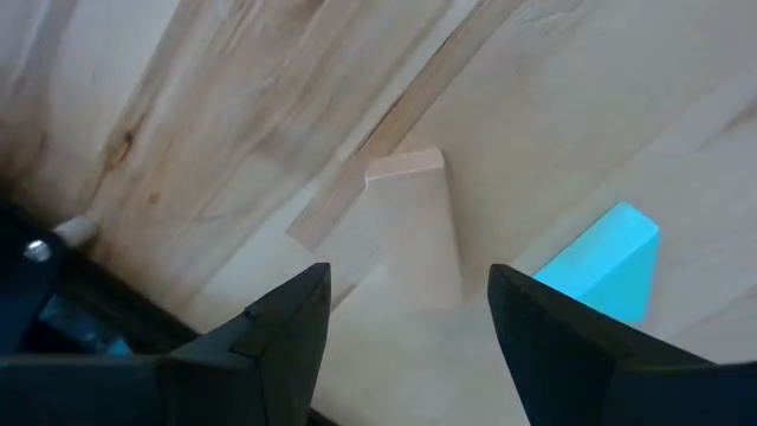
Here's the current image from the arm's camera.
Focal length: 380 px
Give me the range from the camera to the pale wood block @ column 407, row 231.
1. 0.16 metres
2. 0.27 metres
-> 1. 0.16 metres
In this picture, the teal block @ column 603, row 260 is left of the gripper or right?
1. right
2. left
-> 1. right
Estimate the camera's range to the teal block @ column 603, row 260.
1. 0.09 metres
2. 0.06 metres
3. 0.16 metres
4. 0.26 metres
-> 3. 0.16 metres
